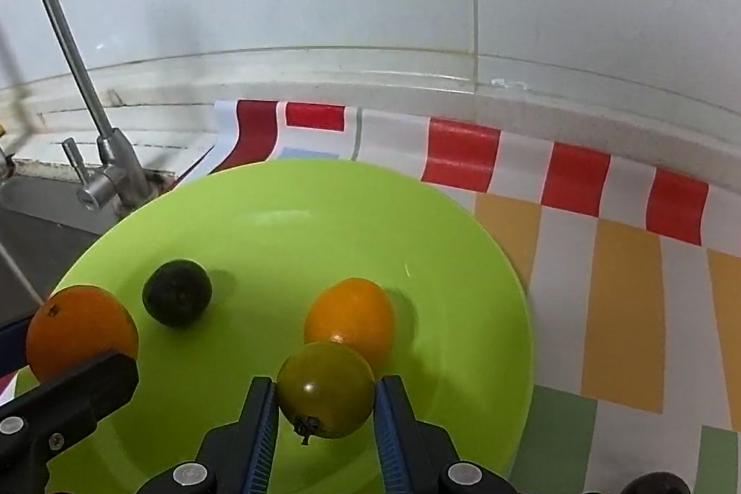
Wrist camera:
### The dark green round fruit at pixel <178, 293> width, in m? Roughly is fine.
~0.03 m

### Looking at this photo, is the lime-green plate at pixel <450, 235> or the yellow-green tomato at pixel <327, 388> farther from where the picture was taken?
the lime-green plate

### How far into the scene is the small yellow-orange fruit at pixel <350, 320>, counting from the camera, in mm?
~150 mm

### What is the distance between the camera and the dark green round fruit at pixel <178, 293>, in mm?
~181 mm

